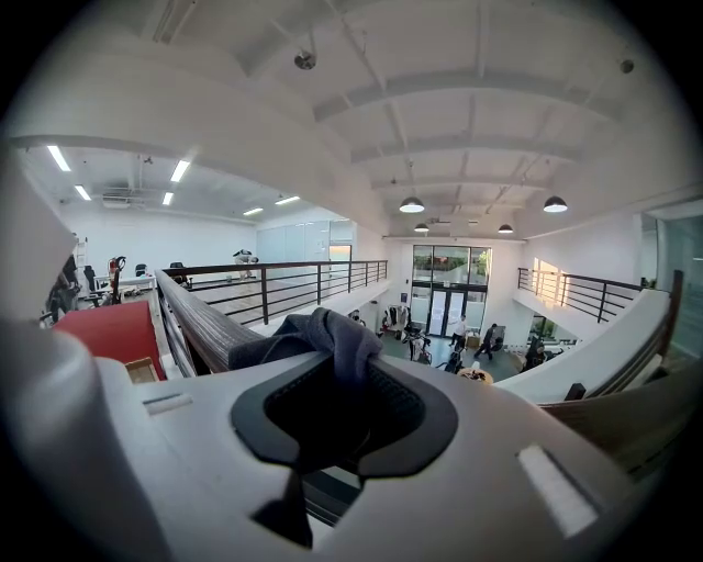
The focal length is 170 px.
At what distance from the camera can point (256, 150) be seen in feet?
4.783

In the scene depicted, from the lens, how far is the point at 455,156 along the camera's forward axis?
2.639m

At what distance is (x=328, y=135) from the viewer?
93.94 inches

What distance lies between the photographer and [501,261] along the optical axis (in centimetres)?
481.2

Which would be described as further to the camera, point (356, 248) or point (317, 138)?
point (356, 248)

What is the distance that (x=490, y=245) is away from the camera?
4967 millimetres

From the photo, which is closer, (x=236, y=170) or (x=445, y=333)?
(x=236, y=170)

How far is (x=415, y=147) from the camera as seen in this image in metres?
2.533

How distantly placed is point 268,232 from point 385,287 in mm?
4757

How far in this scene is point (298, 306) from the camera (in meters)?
2.501

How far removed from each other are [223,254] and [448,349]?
8.892 m

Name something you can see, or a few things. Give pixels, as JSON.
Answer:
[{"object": "bunched dark grey-blue cloth", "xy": [325, 333]}]

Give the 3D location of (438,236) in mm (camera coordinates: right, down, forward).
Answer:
(3135, -1466, 5696)

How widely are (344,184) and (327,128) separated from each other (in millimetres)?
1144

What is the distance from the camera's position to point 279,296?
220.4 cm

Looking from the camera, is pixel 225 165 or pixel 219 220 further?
pixel 219 220

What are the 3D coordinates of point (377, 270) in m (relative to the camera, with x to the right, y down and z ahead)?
(0.796, -0.186, 5.754)

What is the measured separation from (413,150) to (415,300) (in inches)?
210.51
